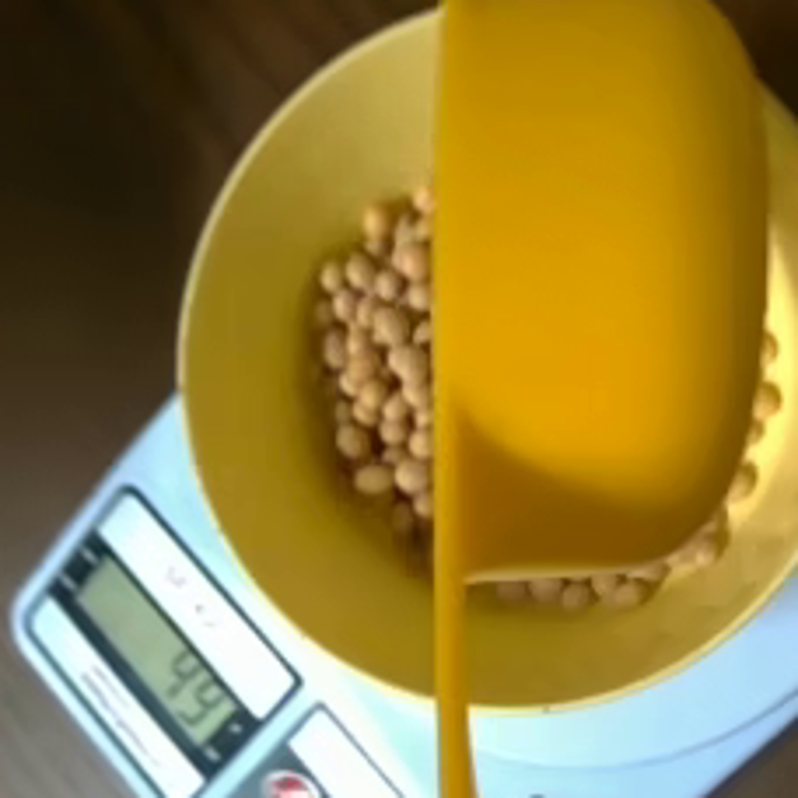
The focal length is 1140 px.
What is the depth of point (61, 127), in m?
0.31
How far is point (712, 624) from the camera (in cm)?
18.3
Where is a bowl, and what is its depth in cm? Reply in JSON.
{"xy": [344, 145], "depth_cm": 21.0}
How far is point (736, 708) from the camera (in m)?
0.23
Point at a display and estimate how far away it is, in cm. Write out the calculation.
Pixel: (124, 617)
Edge pixels: (89, 575), (219, 726)
Size in pixels = sqrt((219 - 89)**2 + (726 - 575)**2) = 199 px
True size ~ 5.2 cm
Depth = focal length * true size / size in pixels = 1140 * 5.2 / 199 = 29.8 cm
